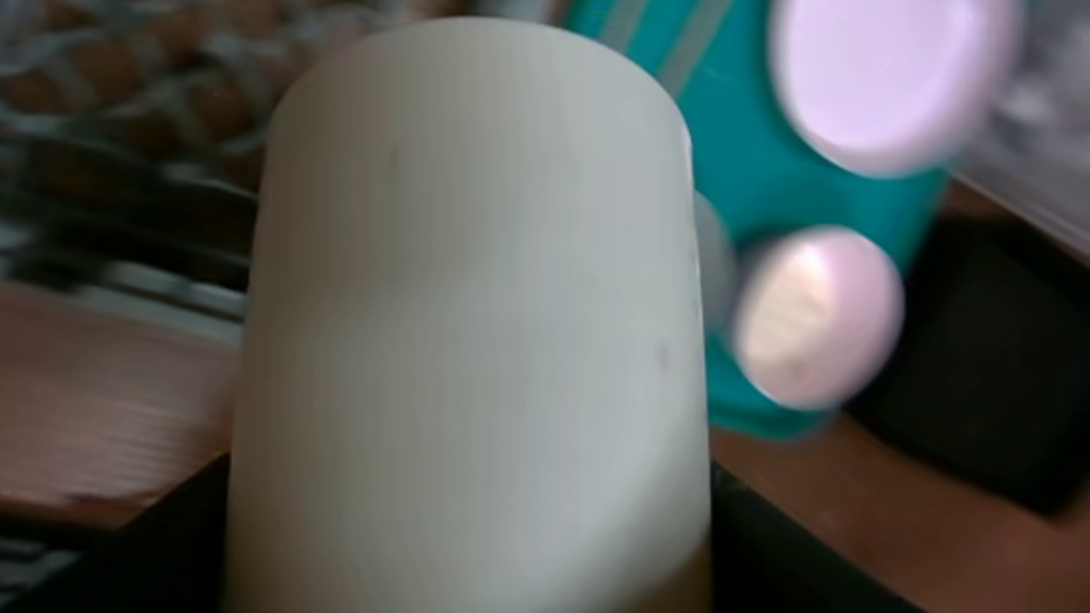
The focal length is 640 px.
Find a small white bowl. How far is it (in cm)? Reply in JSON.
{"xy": [820, 310], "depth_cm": 44.8}
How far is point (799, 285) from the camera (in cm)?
43.7
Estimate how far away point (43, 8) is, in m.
0.292
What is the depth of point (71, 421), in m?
0.354
